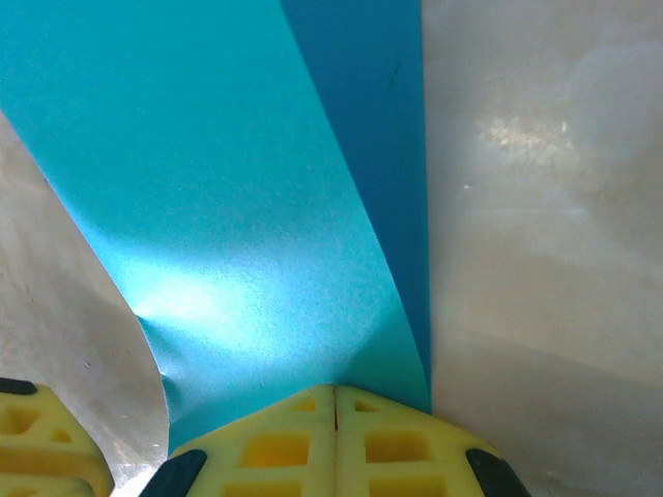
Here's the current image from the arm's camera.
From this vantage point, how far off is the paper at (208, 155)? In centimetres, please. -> around 8.3 cm
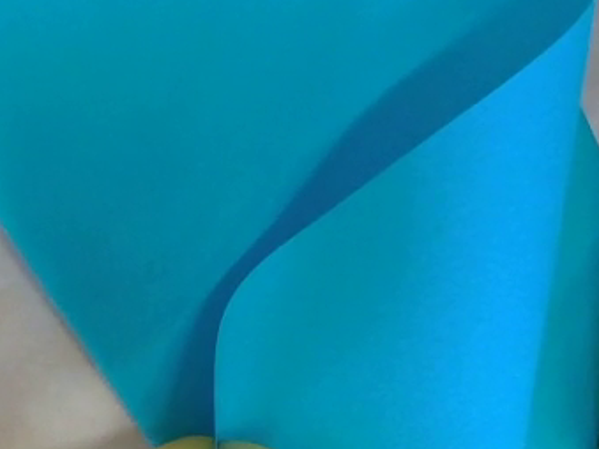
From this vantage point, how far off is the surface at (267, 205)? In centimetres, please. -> around 10.1 cm
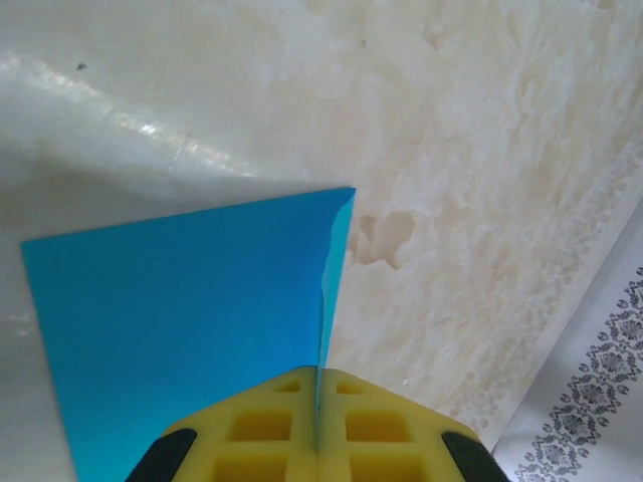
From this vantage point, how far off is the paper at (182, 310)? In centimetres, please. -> around 11.2 cm
